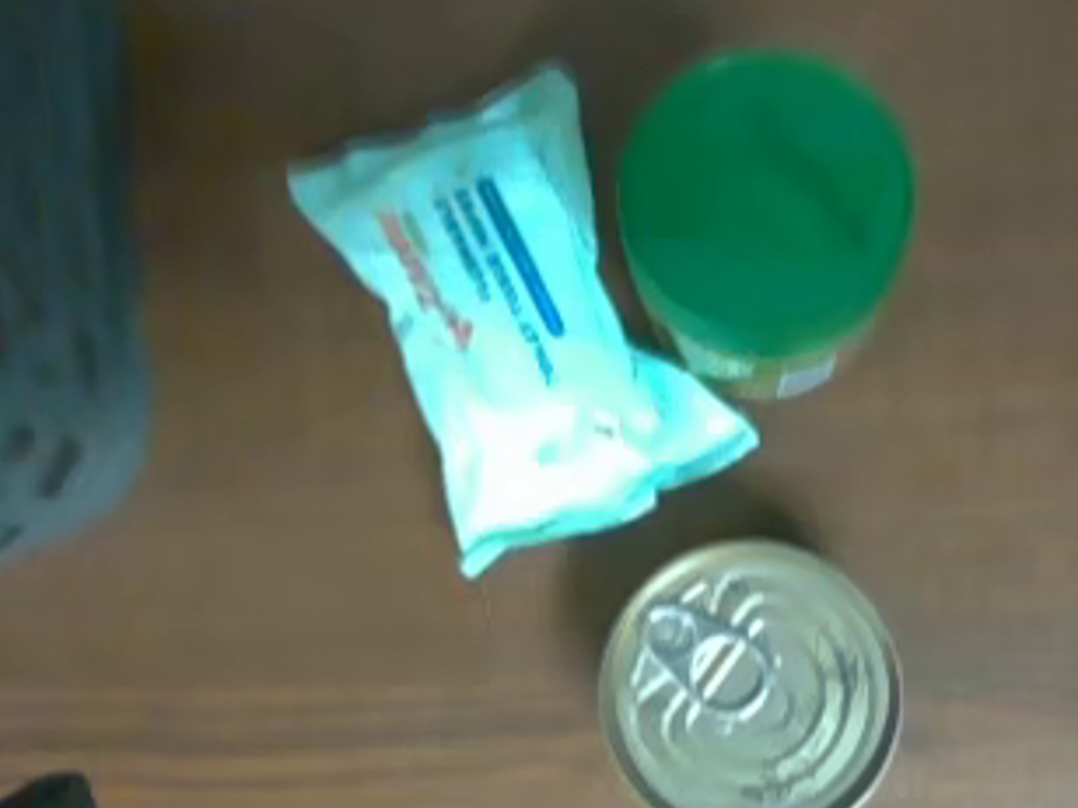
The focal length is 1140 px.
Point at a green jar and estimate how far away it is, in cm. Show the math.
Pixel: (764, 155)
Edge pixels: (621, 225), (908, 225)
Apparent span = 908 - 621 = 287 px
Physical span ≈ 6.4 cm
Distance from the camera = focal length · physical span / apparent span = 1140 · 6.4 / 287 = 25.4 cm
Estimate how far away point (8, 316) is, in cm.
24.7
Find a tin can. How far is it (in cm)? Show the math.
Pixel: (750, 676)
Edge pixels: (600, 696), (897, 696)
Apparent span = 897 - 600 = 297 px
Physical span ≈ 7.5 cm
Distance from the camera = focal length · physical span / apparent span = 1140 · 7.5 / 297 = 28.8 cm
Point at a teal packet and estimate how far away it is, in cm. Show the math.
Pixel: (579, 424)
Edge pixels: (437, 122), (619, 524)
Apparent span = √((619 - 437)² + (524 - 122)²) = 441 px
Physical span ≈ 12.2 cm
Distance from the camera = focal length · physical span / apparent span = 1140 · 12.2 / 441 = 31.5 cm
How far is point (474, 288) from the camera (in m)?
0.303
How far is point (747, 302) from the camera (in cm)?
25.5
